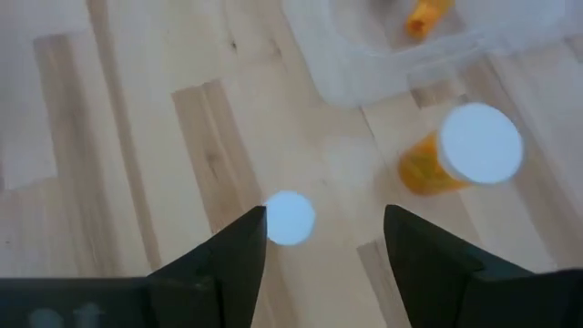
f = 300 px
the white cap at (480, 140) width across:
44 millimetres
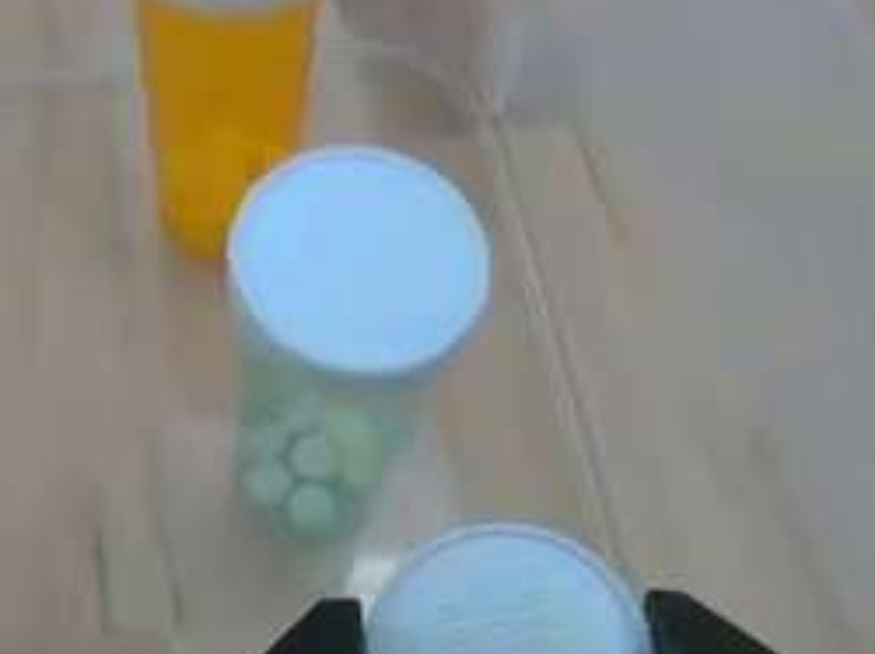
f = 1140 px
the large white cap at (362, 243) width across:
25 millimetres
